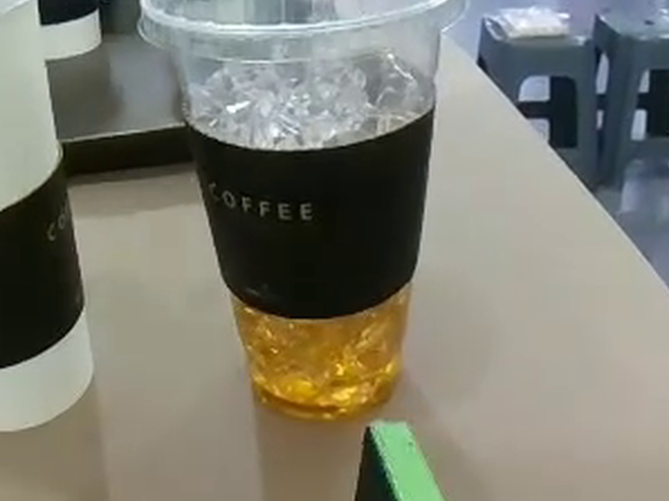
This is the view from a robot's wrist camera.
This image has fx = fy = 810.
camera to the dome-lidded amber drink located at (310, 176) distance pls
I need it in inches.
9
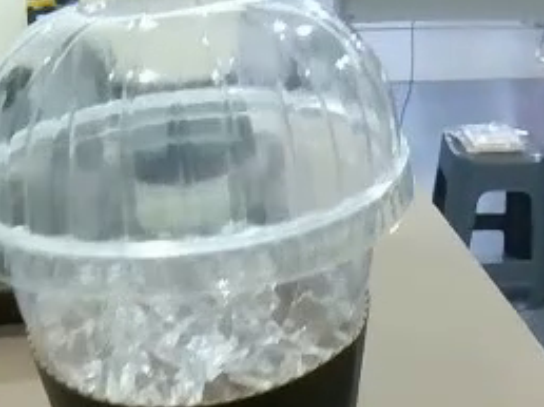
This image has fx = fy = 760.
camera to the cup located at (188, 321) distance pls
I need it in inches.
5
